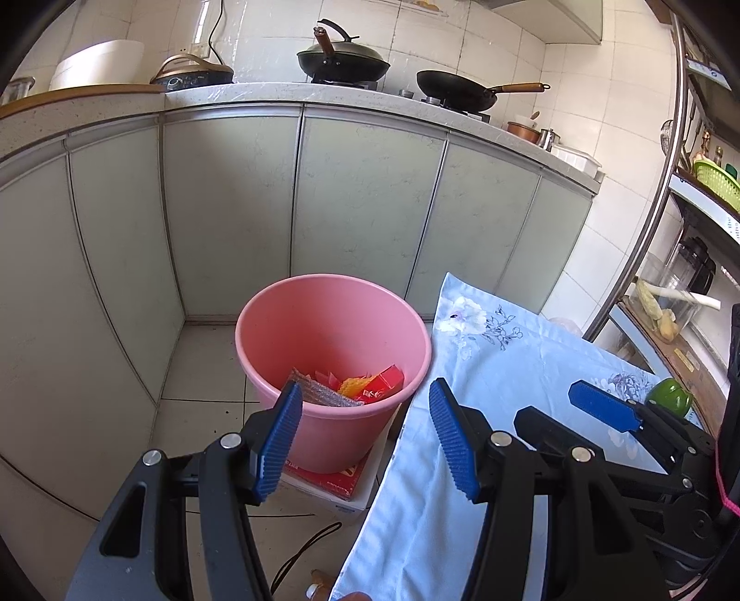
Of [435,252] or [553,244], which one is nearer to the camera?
[435,252]

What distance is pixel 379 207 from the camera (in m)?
0.77

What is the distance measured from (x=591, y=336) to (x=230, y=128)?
109.9 cm

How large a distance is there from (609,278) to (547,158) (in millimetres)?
552

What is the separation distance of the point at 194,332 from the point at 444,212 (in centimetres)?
92.4

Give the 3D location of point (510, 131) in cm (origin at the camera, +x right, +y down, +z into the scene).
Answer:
(72.2, -91.9, 108.9)

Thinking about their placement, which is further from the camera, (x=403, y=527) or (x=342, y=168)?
(x=342, y=168)

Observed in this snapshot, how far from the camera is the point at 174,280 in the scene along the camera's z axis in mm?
738

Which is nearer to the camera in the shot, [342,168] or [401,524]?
[401,524]

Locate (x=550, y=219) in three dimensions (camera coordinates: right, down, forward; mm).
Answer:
(714, -368, 903)

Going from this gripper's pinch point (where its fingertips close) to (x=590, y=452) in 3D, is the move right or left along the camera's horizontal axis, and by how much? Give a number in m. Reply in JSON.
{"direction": "right", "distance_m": 0.069}

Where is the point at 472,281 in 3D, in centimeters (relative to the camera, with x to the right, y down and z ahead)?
(40.2, -12.2, 103.1)

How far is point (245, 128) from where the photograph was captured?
0.54 m

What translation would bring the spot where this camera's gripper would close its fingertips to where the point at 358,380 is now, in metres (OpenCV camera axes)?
(-0.012, 0.058, 0.256)

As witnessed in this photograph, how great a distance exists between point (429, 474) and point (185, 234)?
824 millimetres

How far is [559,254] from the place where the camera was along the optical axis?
1.03 meters

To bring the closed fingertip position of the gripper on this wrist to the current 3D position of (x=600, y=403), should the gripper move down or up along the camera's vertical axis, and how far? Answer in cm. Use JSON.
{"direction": "down", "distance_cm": 2.5}

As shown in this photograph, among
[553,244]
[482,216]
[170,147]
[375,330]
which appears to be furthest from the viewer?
[553,244]

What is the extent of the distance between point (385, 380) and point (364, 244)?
0.58 meters

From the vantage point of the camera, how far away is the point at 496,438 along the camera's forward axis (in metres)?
0.07

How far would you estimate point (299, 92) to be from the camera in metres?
0.51

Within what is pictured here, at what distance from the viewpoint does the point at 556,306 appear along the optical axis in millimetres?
1159

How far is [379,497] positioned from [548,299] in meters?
1.36

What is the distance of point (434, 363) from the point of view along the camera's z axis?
31.5cm

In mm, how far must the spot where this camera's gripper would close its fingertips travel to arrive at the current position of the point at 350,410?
118

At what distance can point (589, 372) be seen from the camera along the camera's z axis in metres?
0.34

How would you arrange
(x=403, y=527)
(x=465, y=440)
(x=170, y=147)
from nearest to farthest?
1. (x=465, y=440)
2. (x=403, y=527)
3. (x=170, y=147)
